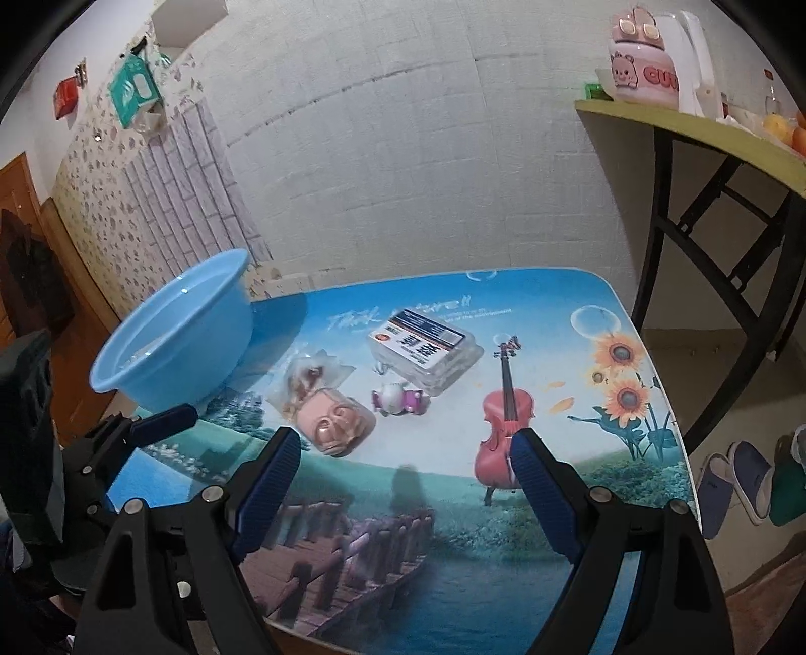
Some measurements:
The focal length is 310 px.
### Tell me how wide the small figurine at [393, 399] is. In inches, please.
0.9 inches or so.

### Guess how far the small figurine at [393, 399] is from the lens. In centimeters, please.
20.6 centimeters from the camera.

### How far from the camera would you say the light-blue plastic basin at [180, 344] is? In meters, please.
The camera is 0.222 meters from the light-blue plastic basin at [180, 344].

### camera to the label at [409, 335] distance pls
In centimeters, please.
Close to 24.4 centimeters.

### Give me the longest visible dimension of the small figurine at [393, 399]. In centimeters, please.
around 3.5 centimeters

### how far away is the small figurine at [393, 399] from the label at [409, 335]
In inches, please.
Around 2.3 inches.

